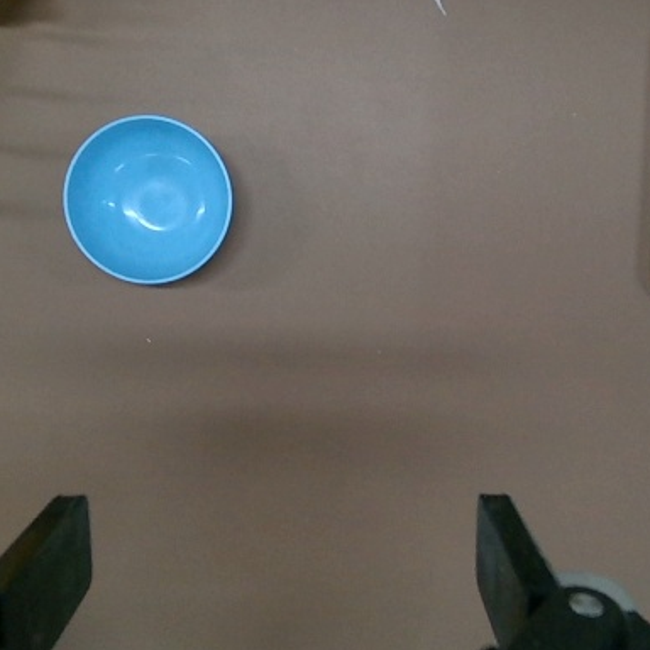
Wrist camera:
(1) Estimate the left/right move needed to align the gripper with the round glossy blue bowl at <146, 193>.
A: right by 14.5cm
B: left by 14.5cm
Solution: B
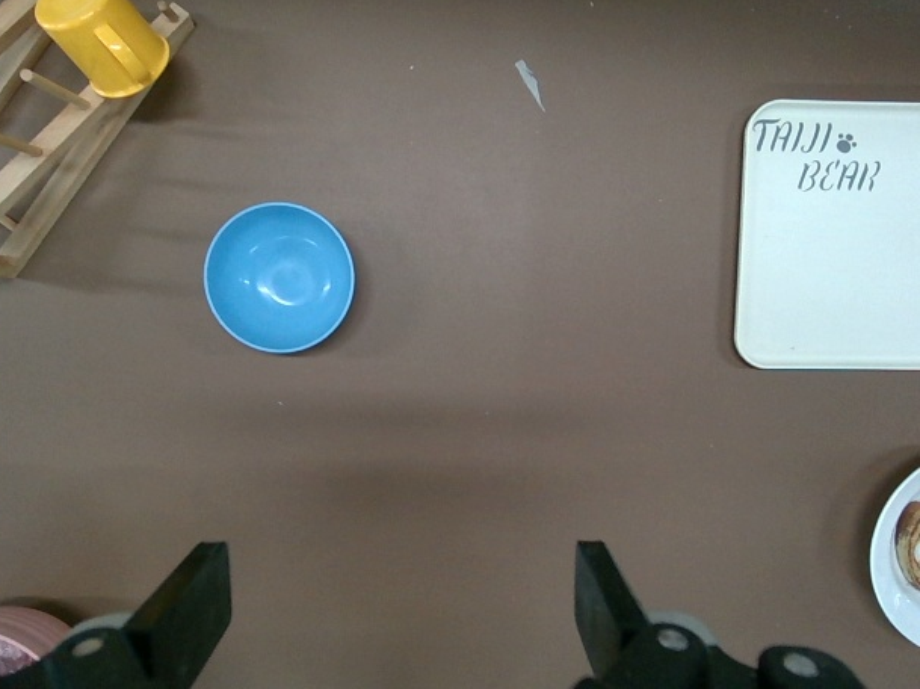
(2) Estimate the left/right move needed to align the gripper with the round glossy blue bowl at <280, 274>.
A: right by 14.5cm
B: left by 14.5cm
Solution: B
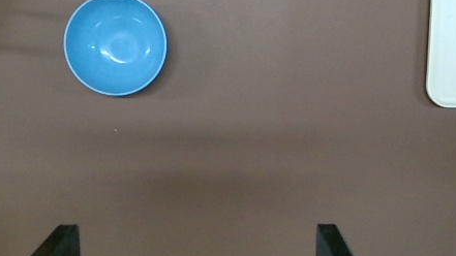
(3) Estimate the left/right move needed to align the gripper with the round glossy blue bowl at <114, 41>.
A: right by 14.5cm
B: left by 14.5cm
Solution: B
